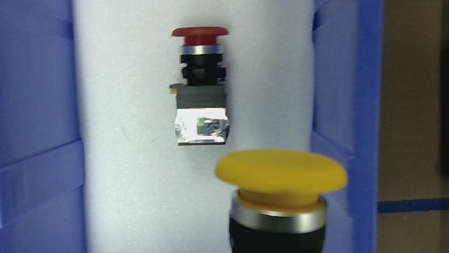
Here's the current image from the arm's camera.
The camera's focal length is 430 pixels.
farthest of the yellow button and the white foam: The white foam.
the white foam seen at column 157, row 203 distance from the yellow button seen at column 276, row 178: 20.3cm.
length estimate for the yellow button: 4.4cm.
